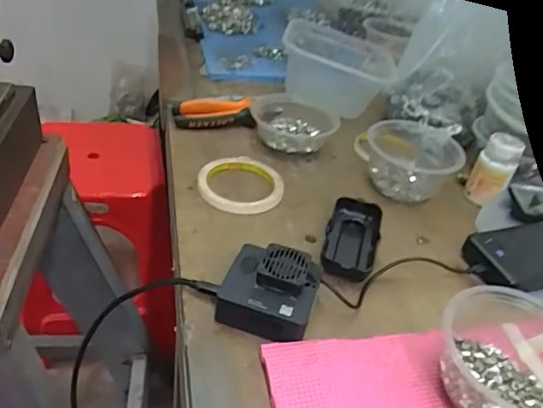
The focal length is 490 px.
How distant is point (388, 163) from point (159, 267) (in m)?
0.574

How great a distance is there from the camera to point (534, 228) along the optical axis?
543 mm

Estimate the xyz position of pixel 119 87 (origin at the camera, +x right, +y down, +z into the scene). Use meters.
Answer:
(-0.465, -0.355, 1.500)

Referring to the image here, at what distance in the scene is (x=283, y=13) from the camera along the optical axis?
1121mm

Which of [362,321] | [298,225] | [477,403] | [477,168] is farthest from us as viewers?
[477,168]

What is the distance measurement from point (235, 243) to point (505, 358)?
10.26 inches

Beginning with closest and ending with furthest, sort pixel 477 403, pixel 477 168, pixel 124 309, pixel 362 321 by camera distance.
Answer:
pixel 477 403 < pixel 362 321 < pixel 477 168 < pixel 124 309

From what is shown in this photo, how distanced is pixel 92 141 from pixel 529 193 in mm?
795

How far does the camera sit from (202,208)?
534 mm

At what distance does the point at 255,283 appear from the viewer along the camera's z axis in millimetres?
414

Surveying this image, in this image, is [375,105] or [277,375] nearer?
[277,375]

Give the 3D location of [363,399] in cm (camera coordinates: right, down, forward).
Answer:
(6.9, 14.5, 36.6)

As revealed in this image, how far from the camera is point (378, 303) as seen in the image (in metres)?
0.455

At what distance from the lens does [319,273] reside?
0.429m

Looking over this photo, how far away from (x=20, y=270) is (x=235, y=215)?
8.86 inches

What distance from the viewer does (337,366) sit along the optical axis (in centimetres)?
38.5

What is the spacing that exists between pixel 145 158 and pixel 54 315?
376 millimetres

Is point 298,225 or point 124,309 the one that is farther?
point 124,309

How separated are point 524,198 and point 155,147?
0.718m

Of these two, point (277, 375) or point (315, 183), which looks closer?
point (277, 375)

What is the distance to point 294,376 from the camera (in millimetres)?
372

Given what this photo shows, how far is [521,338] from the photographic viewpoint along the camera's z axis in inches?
17.14

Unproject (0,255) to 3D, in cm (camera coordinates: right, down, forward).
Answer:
(-26.2, 4.9, 47.5)
